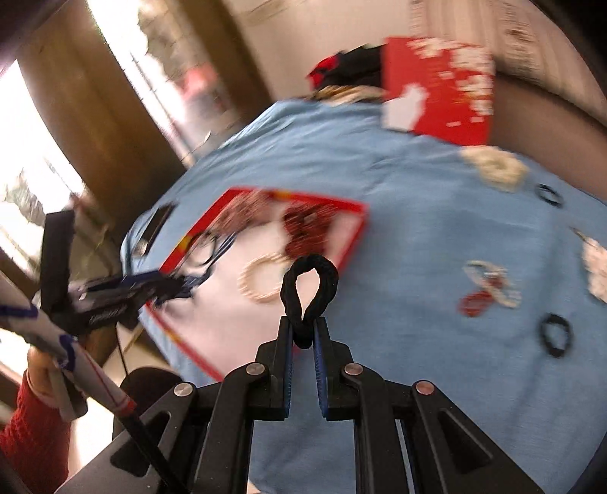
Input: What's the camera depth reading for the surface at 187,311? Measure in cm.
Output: 29.4cm.
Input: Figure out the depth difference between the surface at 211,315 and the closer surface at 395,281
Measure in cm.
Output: 3.9cm.
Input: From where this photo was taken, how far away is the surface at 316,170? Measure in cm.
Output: 40.2cm.
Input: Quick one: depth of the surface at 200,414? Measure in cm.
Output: 6.3cm.
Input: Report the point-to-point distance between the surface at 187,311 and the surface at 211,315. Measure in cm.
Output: 4.8cm.
